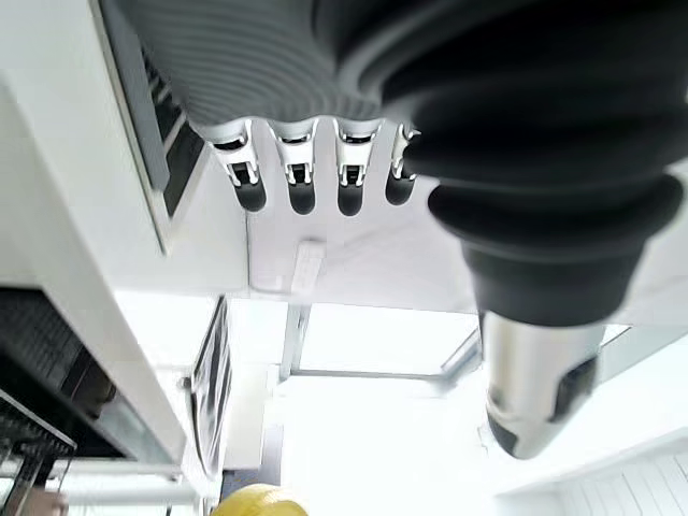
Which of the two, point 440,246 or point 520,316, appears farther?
point 440,246

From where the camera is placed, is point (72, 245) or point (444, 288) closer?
point (72, 245)

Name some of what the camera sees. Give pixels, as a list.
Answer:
- plate (258,501)

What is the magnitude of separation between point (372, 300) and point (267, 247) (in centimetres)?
38.6

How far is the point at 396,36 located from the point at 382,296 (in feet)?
3.34

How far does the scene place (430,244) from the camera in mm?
894

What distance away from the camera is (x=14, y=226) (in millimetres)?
148

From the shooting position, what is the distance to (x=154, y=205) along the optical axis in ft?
0.66

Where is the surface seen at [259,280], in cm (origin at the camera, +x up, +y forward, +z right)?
(-0.9, 88.7, -24.8)

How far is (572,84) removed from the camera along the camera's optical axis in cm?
4.3

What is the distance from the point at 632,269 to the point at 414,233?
82.0 centimetres

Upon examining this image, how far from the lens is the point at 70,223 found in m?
0.14

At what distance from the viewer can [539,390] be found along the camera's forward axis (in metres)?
0.07

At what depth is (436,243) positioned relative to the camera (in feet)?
2.92

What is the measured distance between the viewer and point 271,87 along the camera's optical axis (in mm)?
72

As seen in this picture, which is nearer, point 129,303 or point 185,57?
point 185,57

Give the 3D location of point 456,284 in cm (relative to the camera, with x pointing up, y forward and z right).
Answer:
(-2.4, 103.0, 32.0)

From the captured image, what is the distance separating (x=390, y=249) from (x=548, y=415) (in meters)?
0.84
